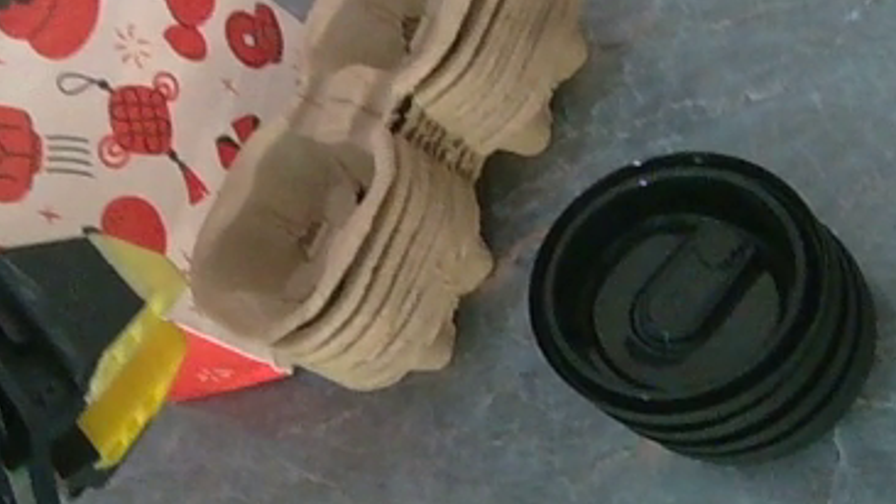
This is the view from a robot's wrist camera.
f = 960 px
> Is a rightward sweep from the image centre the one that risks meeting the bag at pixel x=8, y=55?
No.
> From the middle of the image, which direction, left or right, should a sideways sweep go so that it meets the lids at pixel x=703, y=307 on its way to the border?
Right.
